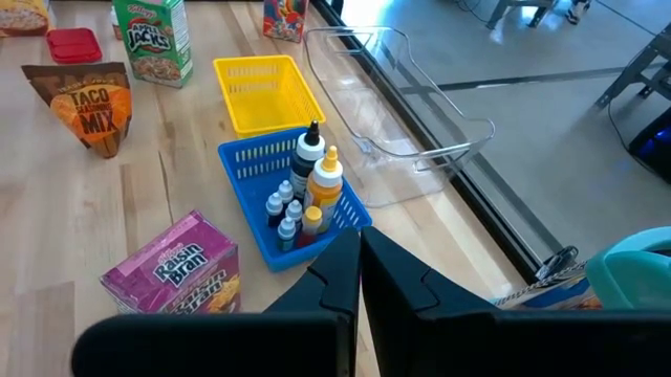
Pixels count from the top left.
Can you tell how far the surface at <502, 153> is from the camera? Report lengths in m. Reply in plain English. Looking through the camera, the surface at <502, 153> is about 1.90 metres away.
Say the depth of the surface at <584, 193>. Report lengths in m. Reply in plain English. From the lens, the surface at <584, 193> is about 1.81 metres away.
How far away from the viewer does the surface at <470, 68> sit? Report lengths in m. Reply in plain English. The camera depth at the surface at <470, 68> is 2.43 metres.
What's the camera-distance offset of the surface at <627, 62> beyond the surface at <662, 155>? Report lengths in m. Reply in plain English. Measured from the camera, the surface at <627, 62> sits behind the surface at <662, 155> by 0.97 metres.
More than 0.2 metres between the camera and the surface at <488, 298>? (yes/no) Yes
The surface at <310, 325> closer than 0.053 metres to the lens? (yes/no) Yes
